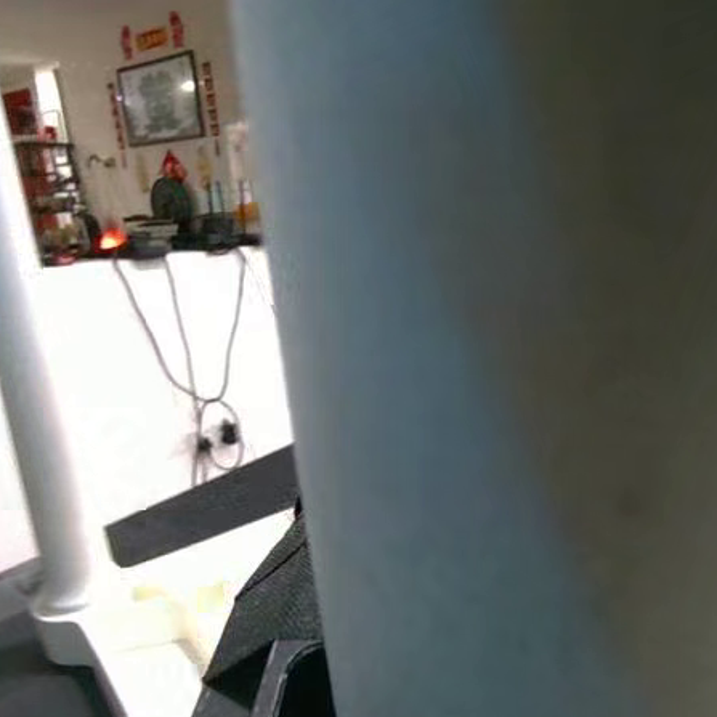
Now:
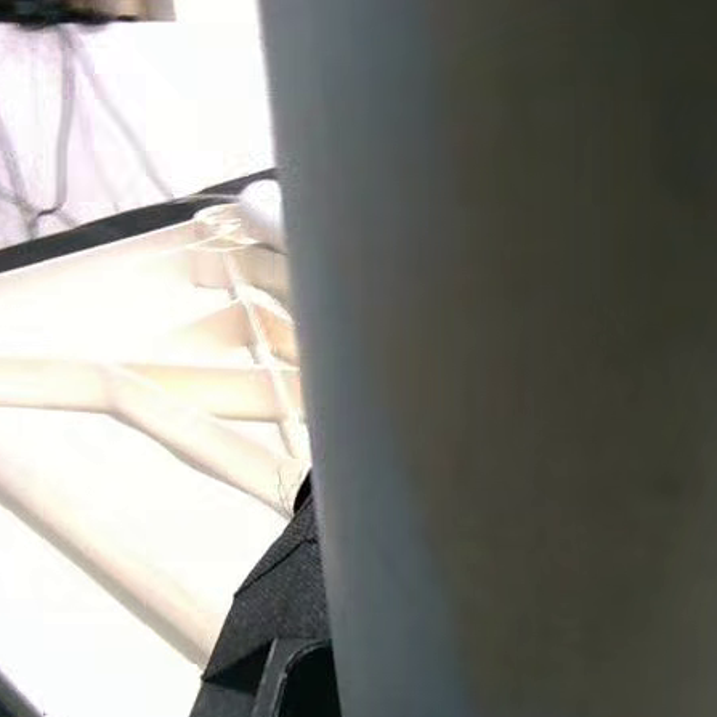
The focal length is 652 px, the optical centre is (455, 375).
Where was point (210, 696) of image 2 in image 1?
on the gripper
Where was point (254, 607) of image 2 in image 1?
on the gripper
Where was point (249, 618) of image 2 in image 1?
on the gripper
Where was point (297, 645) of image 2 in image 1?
on the gripper
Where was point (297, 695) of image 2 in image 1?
on the gripper
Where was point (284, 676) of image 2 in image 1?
on the gripper
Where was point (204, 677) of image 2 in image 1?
on the gripper
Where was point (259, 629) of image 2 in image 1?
on the gripper
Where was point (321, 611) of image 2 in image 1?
on the gripper
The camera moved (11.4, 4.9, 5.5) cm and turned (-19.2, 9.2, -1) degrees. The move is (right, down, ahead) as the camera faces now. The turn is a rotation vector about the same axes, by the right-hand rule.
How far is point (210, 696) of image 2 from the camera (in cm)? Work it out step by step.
In image 1: it moves with the camera, so can't triangulate
Depth ≈ 6.2 cm
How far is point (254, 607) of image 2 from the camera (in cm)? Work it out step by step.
In image 1: it moves with the camera, so can't triangulate
Depth ≈ 6.9 cm
